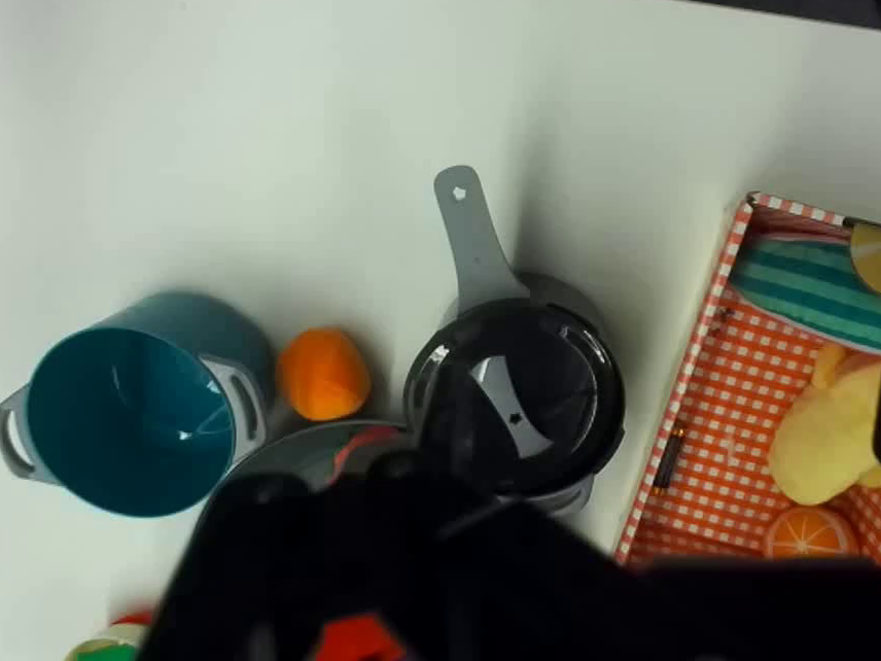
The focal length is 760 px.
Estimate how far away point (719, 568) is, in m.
0.097
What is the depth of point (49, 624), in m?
0.548
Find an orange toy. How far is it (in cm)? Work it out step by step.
Position in the image: (322, 374)
Endpoints: (301, 335), (342, 416)
Apparent size = √((342 - 301)² + (416 - 335)²) = 91 px
Physical size ≈ 5.4 cm
Depth = focal length · physical size / apparent size = 760 · 5.4 / 91 = 45.1 cm
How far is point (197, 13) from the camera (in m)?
0.424
